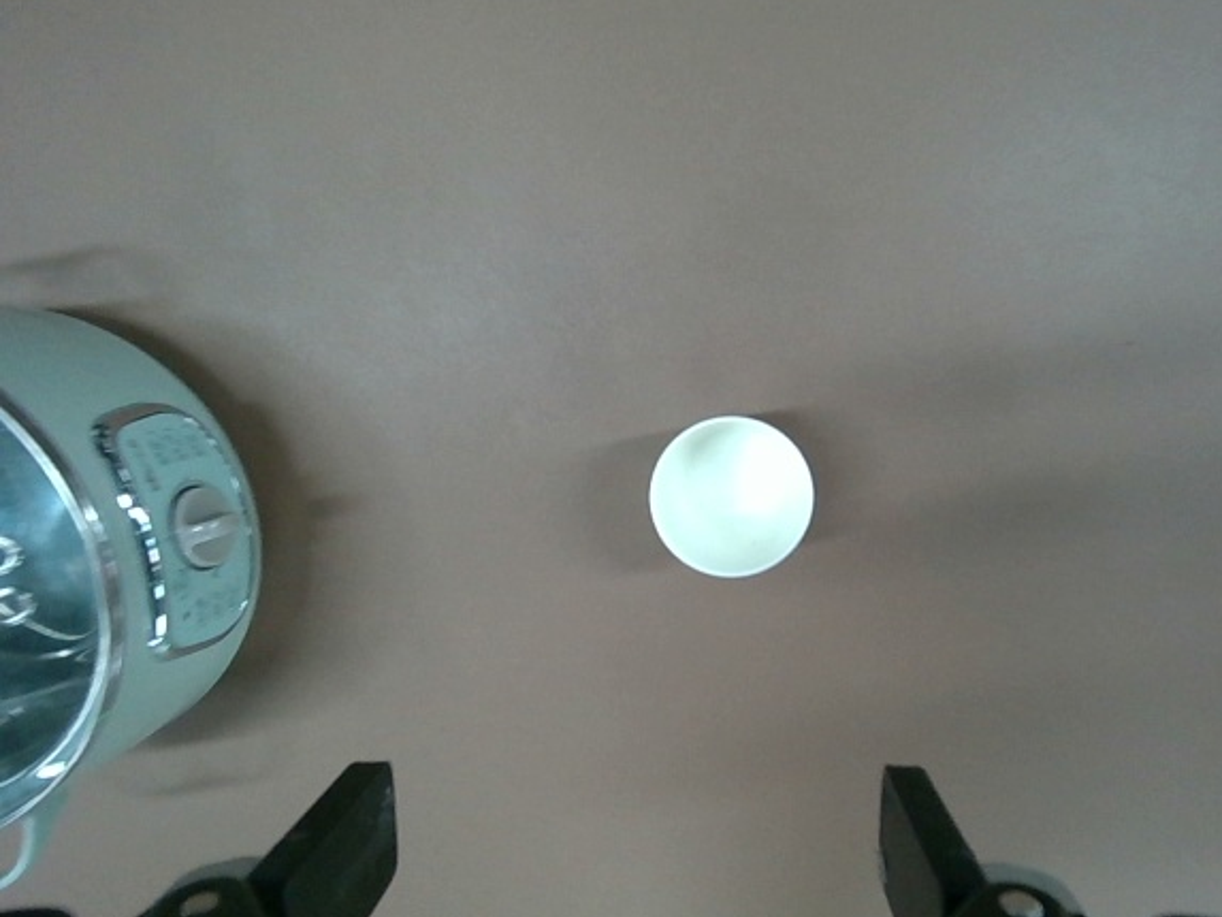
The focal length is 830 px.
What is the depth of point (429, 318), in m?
0.458
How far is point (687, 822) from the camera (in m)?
0.515
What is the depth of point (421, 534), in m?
0.482
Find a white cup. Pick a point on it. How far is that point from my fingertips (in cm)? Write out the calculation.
Where the fingertips would meet: at (637, 810), depth ≈ 16.4 cm
White cup: at (732, 489), depth ≈ 42.4 cm
Ahead = object depth - fingertip depth = 42.4 - 16.4 = 26.0 cm
Right of the fingertips ≈ 3.2 cm
Down from the fingertips ≈ -6.6 cm
Straight-line distance = √(ahead² + right² + down²) = √(26.0² + 3.2² + (-6.6)²) = 27.0 cm
